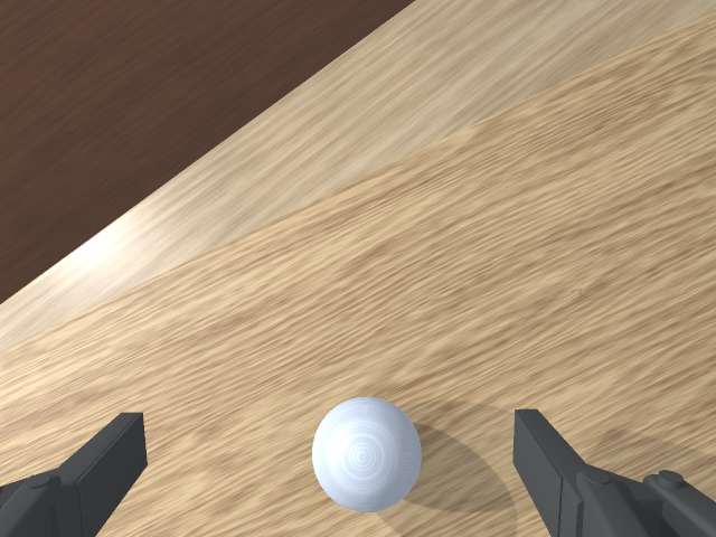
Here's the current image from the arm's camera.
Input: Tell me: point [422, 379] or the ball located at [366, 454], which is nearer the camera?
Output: the ball located at [366, 454]
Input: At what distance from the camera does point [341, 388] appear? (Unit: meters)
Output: roughly 0.238 meters
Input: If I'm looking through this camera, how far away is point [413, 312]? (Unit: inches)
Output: roughly 9.6 inches
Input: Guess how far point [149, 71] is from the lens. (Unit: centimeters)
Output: roughly 65.4 centimeters
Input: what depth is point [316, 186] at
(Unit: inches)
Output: roughly 10.4 inches
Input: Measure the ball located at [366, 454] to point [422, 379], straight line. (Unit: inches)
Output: roughly 2.2 inches
